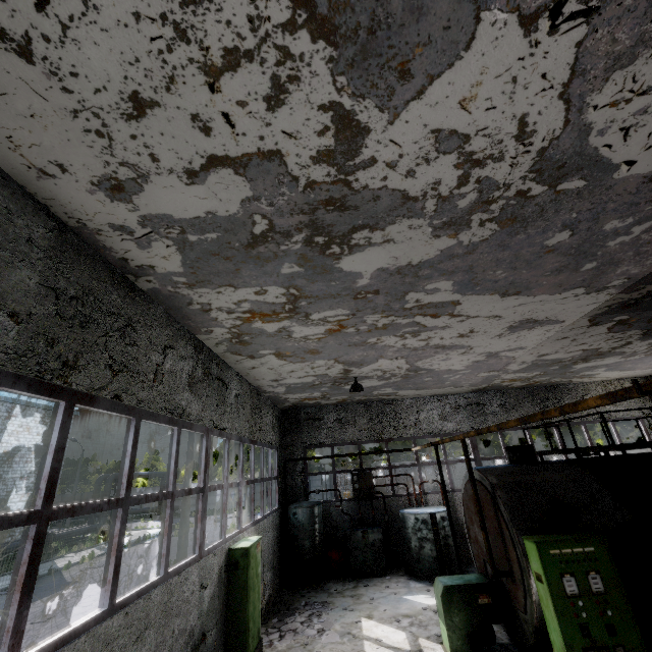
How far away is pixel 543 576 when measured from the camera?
5973 mm

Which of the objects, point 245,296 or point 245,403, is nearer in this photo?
point 245,296

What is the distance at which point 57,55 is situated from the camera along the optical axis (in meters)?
2.34

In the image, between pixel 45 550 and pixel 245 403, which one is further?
pixel 45 550

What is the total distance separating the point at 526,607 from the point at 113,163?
10.2 m

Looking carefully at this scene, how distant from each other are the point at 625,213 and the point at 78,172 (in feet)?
21.8

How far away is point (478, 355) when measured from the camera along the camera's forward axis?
1023cm

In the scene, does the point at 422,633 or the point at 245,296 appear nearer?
the point at 245,296

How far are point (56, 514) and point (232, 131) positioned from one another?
4.22 meters

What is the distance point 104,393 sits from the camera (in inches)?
165

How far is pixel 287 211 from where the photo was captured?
393 centimetres

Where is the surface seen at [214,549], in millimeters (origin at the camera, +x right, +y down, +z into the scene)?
(-2429, 4869, 7098)

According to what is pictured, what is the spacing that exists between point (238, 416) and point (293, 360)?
7.78 feet

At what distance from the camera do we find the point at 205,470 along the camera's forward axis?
7.03m

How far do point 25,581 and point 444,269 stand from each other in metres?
6.26

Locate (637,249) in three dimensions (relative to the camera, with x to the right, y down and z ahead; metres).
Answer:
(5.08, -1.26, 5.32)

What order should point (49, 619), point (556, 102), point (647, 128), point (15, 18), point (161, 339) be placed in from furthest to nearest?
point (49, 619)
point (161, 339)
point (647, 128)
point (556, 102)
point (15, 18)

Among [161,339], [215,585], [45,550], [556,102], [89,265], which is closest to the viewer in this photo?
[556,102]

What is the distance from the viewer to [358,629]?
8812 mm

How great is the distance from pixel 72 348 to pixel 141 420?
66.3 inches

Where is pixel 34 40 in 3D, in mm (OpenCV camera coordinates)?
(-2016, -1974, 2252)

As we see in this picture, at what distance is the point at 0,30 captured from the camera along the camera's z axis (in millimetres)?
2188

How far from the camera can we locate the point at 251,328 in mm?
6984
